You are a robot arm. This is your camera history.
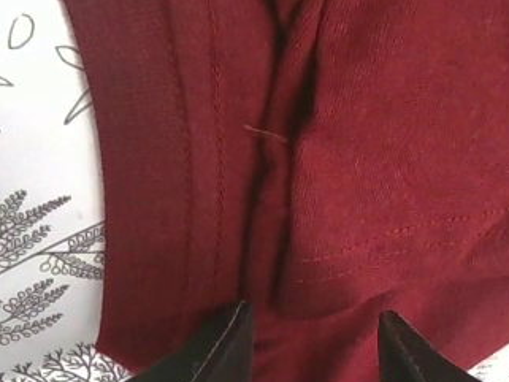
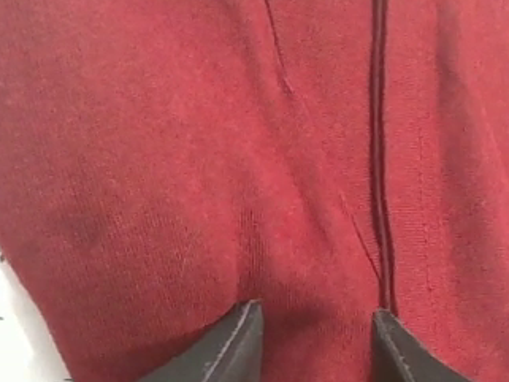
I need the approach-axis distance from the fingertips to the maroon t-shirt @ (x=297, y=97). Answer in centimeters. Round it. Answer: 4
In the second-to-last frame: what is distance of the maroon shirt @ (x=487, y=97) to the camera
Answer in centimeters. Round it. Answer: 15
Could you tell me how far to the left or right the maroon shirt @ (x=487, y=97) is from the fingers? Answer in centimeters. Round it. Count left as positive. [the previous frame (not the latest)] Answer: -4
